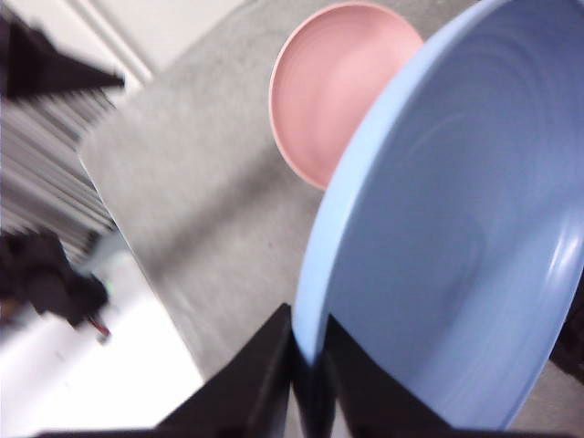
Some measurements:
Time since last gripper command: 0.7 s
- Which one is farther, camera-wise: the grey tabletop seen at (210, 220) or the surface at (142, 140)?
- The surface at (142, 140)
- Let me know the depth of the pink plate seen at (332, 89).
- About 17.9 in
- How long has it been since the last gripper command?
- 0.7 seconds
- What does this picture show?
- A blue plate or shallow dish is held up close to the camera above a grey surface, with a pink dish resting on the surface behind it.
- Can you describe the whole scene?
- A large light blue dish, tilted on its edge, fills much of the right side of the view, with dark gripper parts at the bottom where it meets them. Behind it, a round pink dish sits on a grey surface. Blurry dark objects and a pale area can be seen off to the left, beyond the edge of the surface.
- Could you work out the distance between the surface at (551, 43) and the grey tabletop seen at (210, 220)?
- About 18.8 in
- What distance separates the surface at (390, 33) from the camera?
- About 17.5 in
